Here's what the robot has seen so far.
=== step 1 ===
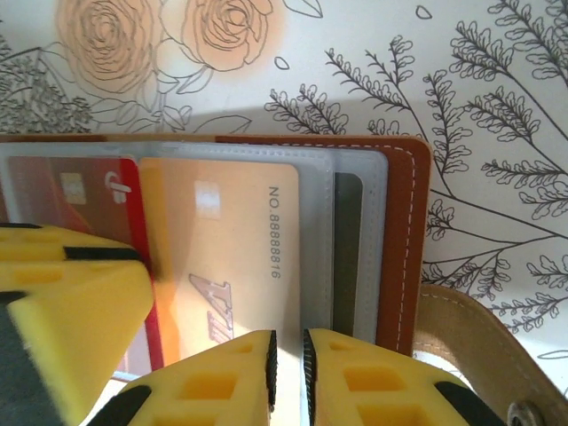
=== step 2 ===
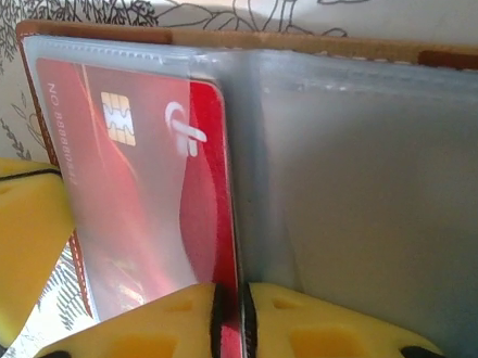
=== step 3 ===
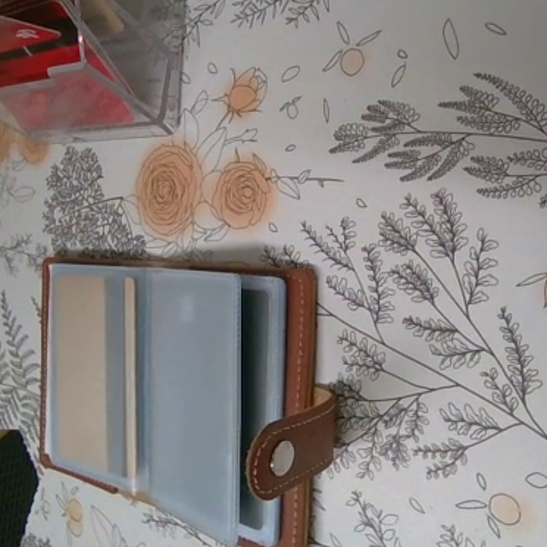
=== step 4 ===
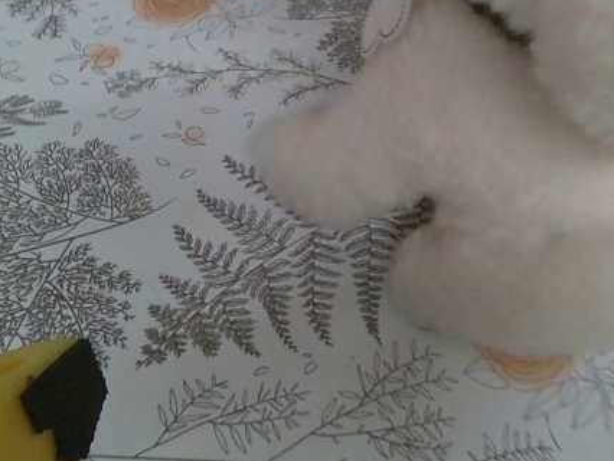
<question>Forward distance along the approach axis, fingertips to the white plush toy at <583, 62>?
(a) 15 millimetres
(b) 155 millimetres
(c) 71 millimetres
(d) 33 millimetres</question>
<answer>(d)</answer>
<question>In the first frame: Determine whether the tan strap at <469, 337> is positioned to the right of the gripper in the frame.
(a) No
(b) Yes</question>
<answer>(b)</answer>
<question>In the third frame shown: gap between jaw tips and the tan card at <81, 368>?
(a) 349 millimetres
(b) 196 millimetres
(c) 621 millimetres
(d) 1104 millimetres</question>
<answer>(b)</answer>
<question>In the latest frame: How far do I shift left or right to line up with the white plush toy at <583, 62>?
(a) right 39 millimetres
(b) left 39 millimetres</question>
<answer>(a)</answer>
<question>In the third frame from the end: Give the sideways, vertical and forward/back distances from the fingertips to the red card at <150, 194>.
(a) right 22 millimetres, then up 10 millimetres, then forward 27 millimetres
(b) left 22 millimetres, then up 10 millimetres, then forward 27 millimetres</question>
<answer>(b)</answer>
